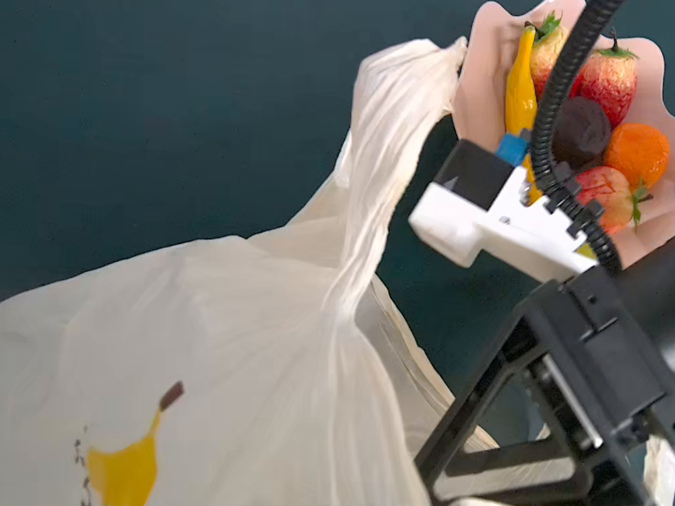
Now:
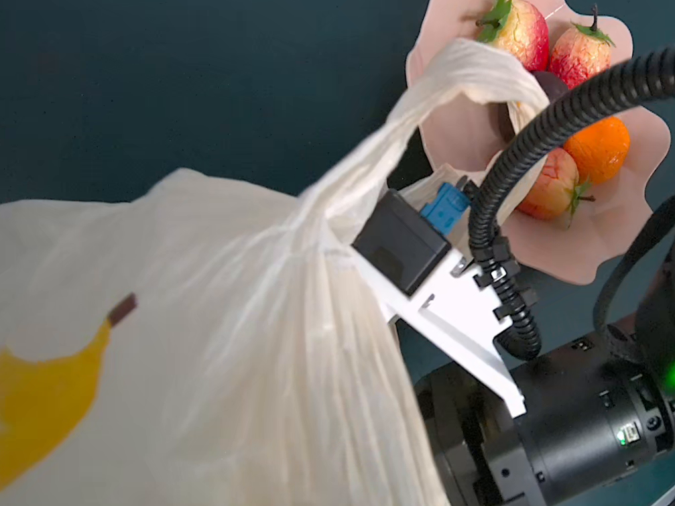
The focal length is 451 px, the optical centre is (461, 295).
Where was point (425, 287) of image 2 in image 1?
moved
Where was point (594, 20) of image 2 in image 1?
[614, 42]
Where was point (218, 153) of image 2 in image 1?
[292, 190]
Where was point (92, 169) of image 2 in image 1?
[193, 211]
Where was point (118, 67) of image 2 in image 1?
[212, 125]
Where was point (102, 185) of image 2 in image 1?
[201, 223]
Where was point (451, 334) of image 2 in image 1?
moved
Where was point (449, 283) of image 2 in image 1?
moved
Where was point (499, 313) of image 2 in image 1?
moved
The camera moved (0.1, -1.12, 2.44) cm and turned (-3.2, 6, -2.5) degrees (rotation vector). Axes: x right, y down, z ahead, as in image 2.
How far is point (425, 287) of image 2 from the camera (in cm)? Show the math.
In image 1: it moved, so can't triangulate
Estimated depth ≈ 14.8 cm
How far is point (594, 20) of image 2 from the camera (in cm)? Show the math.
In image 1: (614, 42)
Lens distortion: small, but non-square pixels can throw off triangulation
Estimated depth ≈ 37.5 cm
